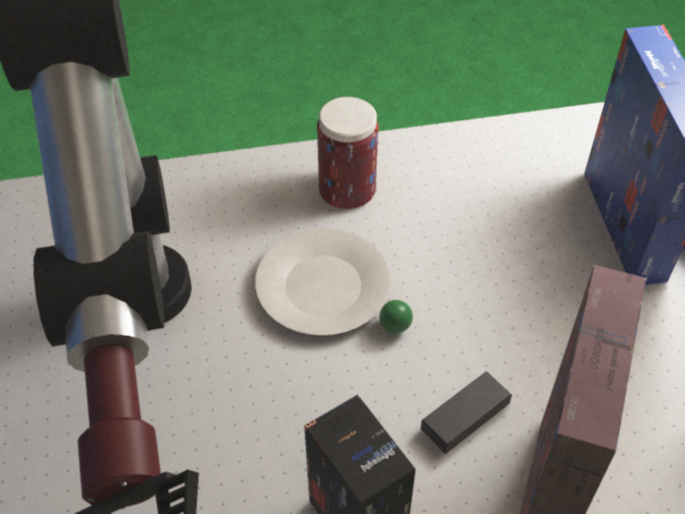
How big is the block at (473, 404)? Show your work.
Real size ≈ 10.9 cm
Edges: (431, 439), (500, 384)
Apparent size = √((500 − 431)² + (439 − 384)²) = 88 px
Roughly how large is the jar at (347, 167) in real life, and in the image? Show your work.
Real size ≈ 15.8 cm
Edges: (347, 97), (347, 208)
Apparent size = 208 − 97 = 111 px
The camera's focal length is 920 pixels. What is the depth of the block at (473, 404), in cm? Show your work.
Distance from the camera = focal length × real size ÷ apparent size = 920 × 10.9 ÷ 88 = 114.0 cm
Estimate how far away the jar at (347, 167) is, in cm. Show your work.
Distance from the camera = focal length × real size ÷ apparent size = 920 × 15.8 ÷ 111 = 131.0 cm
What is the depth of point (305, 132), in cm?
273.2
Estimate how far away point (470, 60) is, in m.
2.943
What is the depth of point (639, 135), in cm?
114.8
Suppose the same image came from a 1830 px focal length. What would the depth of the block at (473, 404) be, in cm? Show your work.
Distance from the camera = focal length × real size ÷ apparent size = 1830 × 10.9 ÷ 88 = 226.7 cm
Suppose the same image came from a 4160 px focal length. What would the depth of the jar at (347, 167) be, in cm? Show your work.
Distance from the camera = focal length × real size ÷ apparent size = 4160 × 15.8 ÷ 111 = 592.1 cm
